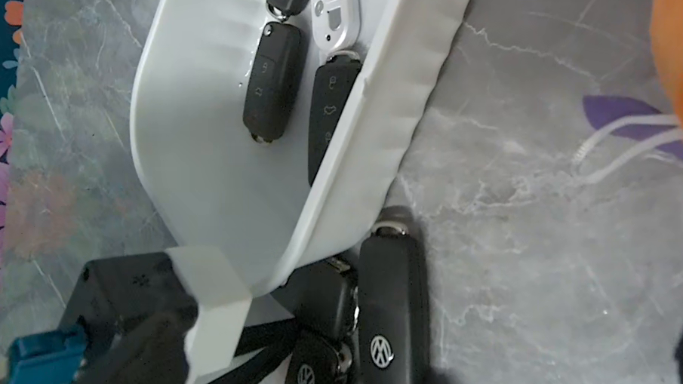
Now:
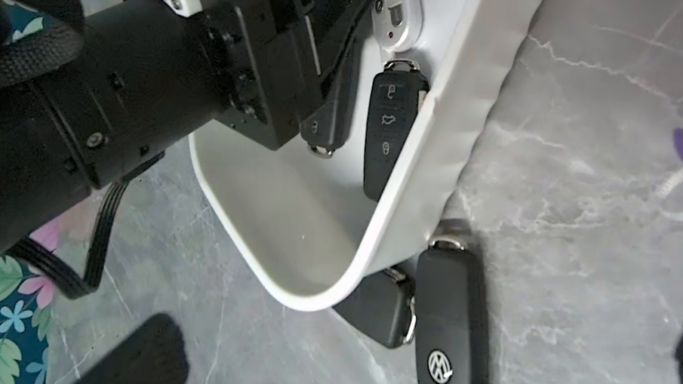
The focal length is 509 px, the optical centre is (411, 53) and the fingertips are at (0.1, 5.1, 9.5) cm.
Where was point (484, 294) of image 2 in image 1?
[425, 278]
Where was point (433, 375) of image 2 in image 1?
[375, 360]
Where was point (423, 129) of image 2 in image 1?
[355, 110]
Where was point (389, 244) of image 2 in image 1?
[327, 226]
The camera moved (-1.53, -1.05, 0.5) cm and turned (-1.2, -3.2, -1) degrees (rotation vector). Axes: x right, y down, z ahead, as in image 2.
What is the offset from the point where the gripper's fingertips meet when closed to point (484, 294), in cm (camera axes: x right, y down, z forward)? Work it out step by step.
Match in image 1: (425, 278)
Lens distortion: small
Corrected for the turn = (425, 278) rotated by (1.2, 3.2, 1) degrees = (449, 266)
Shift in x = 449 − 484 = -35 px
Pixels from centre = 449 − 411 = 38 px
Depth = (focal length × move right − pixels from centre × move ahead) ÷ shift = (509 × (-1.53) − 38 × 0.5) ÷ (-35) = (-778.77 − 19) ÷ (-35) = -797.77 ÷ (-35) = 22.8 cm
Right of the camera ≈ 3.2 cm
Down from the camera ≈ 10.1 cm
From the fingertips = (right, down, depth) − fingertips = (3.2, 10.1, 22.8) − (0.1, 5.1, 9.5) = (3.1, 5.0, 13.3) cm
Between the fingers? no
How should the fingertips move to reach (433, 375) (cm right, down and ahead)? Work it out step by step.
Match in image 1: (375, 360)
Lens distortion: small
Corrected for the turn = (375, 360) rotated by (1.2, 3.2, 1) degrees = (399, 344)
Shift in x = 399 − 433 = -34 px
Pixels from centre = 399 − 411 = -12 px
Depth = (focal length × move right − pixels from centre × move ahead) ÷ shift = (509 × (-1.53) − (-12) × 0.5) ÷ (-34) = (-778.77 − (-6)) ÷ (-34) = -772.77 ÷ (-34) = 22.7 cm
Right of the camera ≈ 0.9 cm
Down from the camera ≈ 13.4 cm
From the fingertips = (right, down, depth) − fingertips = (0.9, 13.4, 22.7) − (0.1, 5.1, 9.5) = (0.8, 8.3, 13.2) cm
Between the fingers? no
